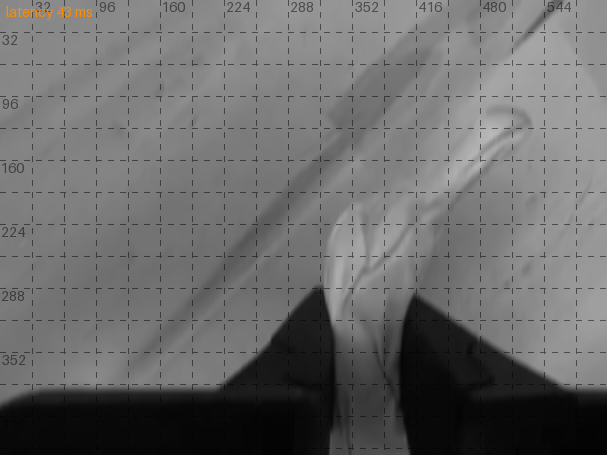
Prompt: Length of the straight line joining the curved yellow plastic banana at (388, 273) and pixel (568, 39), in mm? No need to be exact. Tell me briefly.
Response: Straight line: 84 millimetres.

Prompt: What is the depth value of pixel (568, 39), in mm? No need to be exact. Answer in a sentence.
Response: I'd estimate 107 millimetres.

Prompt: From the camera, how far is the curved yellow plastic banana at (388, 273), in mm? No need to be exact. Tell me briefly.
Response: Close to 84 millimetres.

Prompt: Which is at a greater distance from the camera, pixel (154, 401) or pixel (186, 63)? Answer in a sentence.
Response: Pixel (186, 63) is farther.

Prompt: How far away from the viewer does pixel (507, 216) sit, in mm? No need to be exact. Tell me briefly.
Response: About 116 millimetres.

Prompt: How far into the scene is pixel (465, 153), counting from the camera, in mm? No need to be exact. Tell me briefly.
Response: Roughly 91 millimetres.

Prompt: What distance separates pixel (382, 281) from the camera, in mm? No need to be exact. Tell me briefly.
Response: Looks like 84 millimetres.

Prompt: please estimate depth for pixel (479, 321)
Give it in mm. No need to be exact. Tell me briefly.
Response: Around 123 millimetres.

